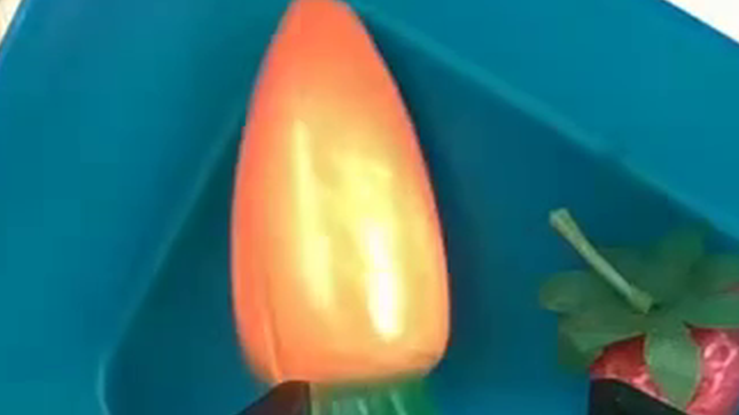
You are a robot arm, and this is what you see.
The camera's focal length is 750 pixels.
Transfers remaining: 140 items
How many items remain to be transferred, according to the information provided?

There are 140 items remaining to be transferred.

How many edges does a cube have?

A cube has twelve edges.

distance camera the surface at (313,1)

14.1 centimeters.

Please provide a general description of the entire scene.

A shiny orange toy carrot with a green top lies in a blue container, its pointed end toward the top of the picture. An artificial-looking red strawberry with green leaves and a stem is partly visible at the right edge. Two dark tips, apparently belonging to a gripper, appear along the bottom edge.

Guess how far the small red strawberry at pixel (671,342) is from the lens.

11.7 centimeters.

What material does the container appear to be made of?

Smooth plastic.

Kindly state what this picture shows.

The picture shows an orange toy carrot and a red imitation strawberry in a blue container, viewed from above.

The surface at (545,184): how much farther than the surface at (49,299)?

2.0 centimeters.

The surface at (242,21) is less than 23 centimeters from camera, true? Return a boolean.

True

